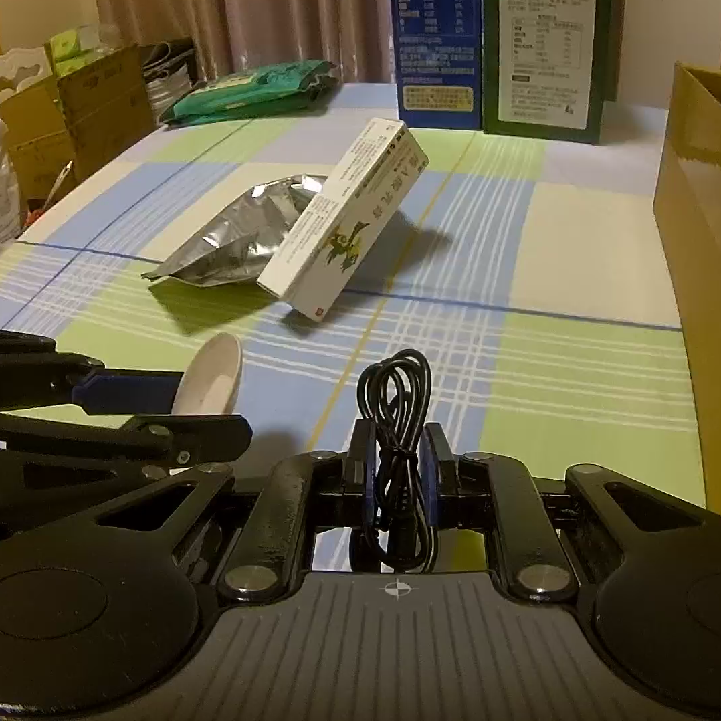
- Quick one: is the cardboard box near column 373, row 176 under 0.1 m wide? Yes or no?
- Yes.
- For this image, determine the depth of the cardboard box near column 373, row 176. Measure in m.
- The cardboard box near column 373, row 176 sits about 0.282 m away.
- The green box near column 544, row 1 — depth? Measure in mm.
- About 389 mm.
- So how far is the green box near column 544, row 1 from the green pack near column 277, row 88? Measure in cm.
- Close to 33.3 cm.
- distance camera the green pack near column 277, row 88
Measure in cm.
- That's 56.0 cm.
